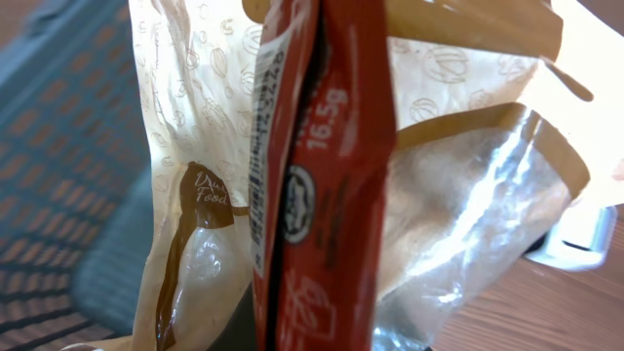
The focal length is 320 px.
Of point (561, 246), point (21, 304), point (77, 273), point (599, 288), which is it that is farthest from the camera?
point (599, 288)

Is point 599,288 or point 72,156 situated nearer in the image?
point 72,156

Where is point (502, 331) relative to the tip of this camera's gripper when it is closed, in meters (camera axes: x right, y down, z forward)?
(0.314, 0.223, 0.422)

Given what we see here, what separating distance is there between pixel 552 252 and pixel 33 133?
0.70 m

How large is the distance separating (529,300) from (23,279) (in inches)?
28.41

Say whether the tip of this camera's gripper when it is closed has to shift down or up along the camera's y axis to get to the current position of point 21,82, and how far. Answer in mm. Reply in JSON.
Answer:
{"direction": "up", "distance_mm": 109}

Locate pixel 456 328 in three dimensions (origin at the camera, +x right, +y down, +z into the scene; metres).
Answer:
(0.232, 0.244, 0.507)

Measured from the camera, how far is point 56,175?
324mm

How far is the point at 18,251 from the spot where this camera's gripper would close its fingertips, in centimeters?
37.5

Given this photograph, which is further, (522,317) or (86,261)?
(522,317)

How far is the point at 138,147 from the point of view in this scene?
43.8cm

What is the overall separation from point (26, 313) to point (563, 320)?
0.77m

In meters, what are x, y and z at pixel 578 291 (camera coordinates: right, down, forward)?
(0.476, 0.205, 0.561)

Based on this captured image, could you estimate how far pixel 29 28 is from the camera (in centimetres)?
25.4

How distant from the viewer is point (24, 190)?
0.30 meters

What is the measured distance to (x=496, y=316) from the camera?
0.52 m

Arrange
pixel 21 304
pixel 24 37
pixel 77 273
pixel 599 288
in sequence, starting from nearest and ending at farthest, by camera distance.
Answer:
1. pixel 24 37
2. pixel 21 304
3. pixel 77 273
4. pixel 599 288

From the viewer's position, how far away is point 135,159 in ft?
1.44

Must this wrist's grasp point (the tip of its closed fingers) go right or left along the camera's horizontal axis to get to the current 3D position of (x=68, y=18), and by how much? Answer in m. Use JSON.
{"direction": "left", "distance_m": 0.207}

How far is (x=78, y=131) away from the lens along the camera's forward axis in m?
0.33

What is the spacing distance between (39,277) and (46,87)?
0.22 metres

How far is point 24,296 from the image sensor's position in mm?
335

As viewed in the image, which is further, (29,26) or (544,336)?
(544,336)

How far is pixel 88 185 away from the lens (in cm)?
37.6

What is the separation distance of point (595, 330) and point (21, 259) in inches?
33.02

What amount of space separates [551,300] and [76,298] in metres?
0.74

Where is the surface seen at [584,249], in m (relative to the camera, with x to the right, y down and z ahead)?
(0.446, 0.119, 0.515)
